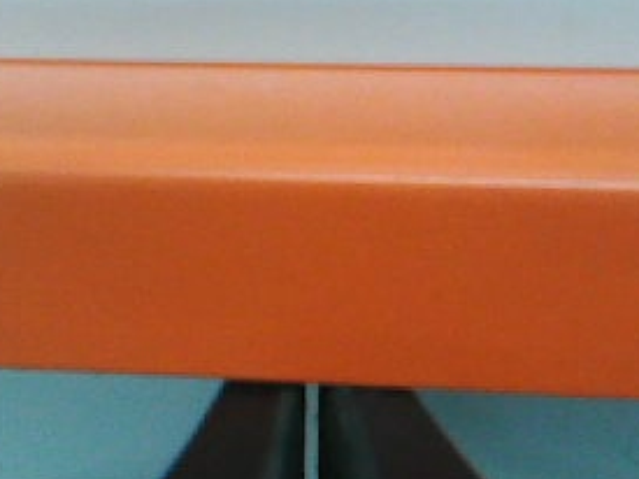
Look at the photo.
Estimate the distance between the camera and point (570,391). No need to be exact.
about 102 millimeters
What's the z-distance of point (444,45) from the camera? No need to be exact.
about 115 millimeters
What's the z-distance of point (568,94) from the camera? No need to be exact.
about 111 millimeters
Compute the depth of point (558,61) in camera coordinates. No need to be exact.
about 114 millimeters
